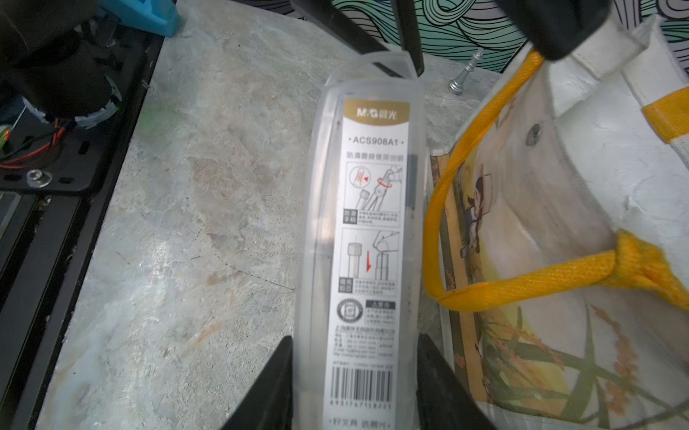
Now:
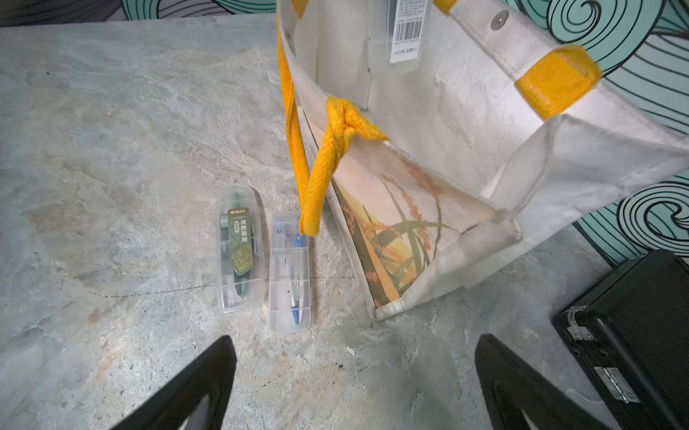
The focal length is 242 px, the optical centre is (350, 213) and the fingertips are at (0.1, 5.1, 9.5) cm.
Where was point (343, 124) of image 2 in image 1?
[640, 270]
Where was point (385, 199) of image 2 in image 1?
[570, 325]
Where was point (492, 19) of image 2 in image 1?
out of view
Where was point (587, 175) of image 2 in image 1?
out of view
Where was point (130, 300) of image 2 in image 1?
[243, 277]
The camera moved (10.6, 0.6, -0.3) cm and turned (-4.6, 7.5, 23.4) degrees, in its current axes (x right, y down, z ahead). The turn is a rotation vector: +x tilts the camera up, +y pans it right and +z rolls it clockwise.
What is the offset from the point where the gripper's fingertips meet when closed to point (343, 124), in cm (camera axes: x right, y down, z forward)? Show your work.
Same point in image 1: (640, 270)
Lens distortion: small
Without the rotation = (640, 270) rotated by (4.6, -7.5, -23.4) degrees = (569, 146)
Parallax in x = 569 - 343 = 226 px
Pixels from centre = 569 - 350 = 219 px
Depth = (focal length * move right - pixels from centre * move ahead) / parallax = (242 * 10.6 - 219 * (-0.3)) / 226 = (2565.2 - (-65.7)) / 226 = 2630.9 / 226 = 11.6 cm
Right of the camera: about -0.3 cm
Down from the camera: about -4.0 cm
Offset = (right, down, depth) - fingertips = (-0.3, -4.0, 11.6) - (0.1, 5.1, 9.5) = (-0.4, -9.1, 2.1) cm
Is that point where the fingertips would close? no
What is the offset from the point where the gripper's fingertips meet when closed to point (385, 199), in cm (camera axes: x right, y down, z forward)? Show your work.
Same point in image 1: (570, 325)
Lens distortion: small
Without the rotation = (570, 325) rotated by (4.6, -7.5, -23.4) degrees = (534, 215)
Parallax in x = 534 - 385 = 149 px
Pixels from centre = 534 - 350 = 184 px
Depth = (focal length * move right - pixels from centre * move ahead) / parallax = (242 * 10.6 - 184 * (-0.3)) / 149 = (2565.2 - (-55.2)) / 149 = 2620.4 / 149 = 17.6 cm
Right of the camera = (x - centre x) * depth / focal length = (385 - 350) * 17.6 / 242 = 2.5 cm
Down from the camera = (y - centre y) * depth / focal length = (199 - 213) * 17.6 / 242 = -1.0 cm
Offset = (right, down, depth) - fingertips = (2.5, -1.0, 17.6) - (0.1, 5.1, 9.5) = (2.4, -6.1, 8.1) cm
Is that point where the fingertips would close? no
